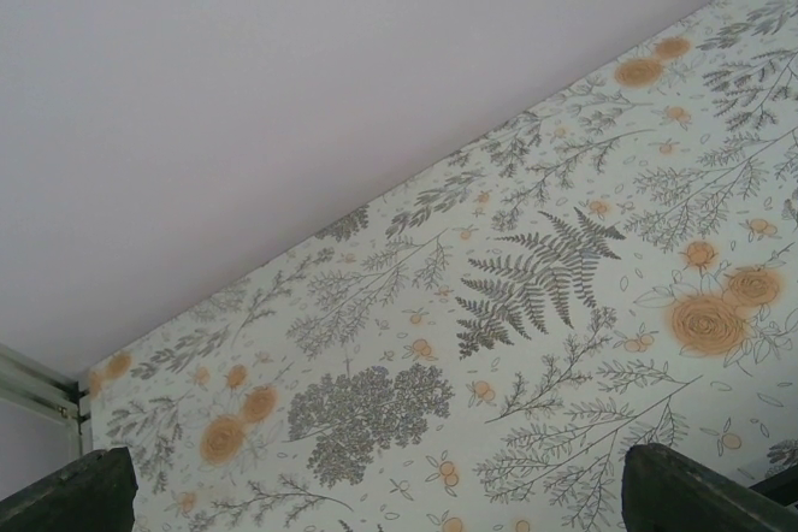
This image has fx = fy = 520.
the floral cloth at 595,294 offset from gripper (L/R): right 16.1 cm
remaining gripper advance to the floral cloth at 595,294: 27.0 cm
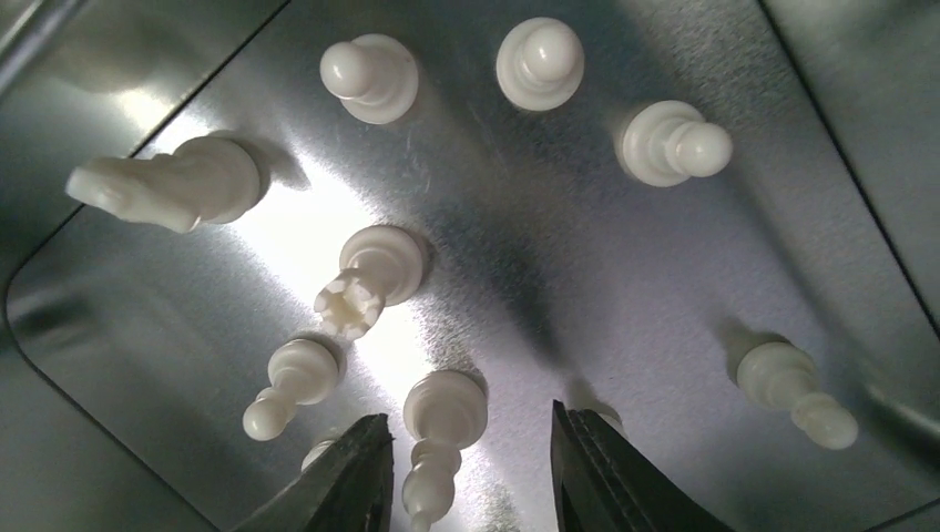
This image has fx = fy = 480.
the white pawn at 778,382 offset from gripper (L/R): right 6.2 cm
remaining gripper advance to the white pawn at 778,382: 0.9 cm
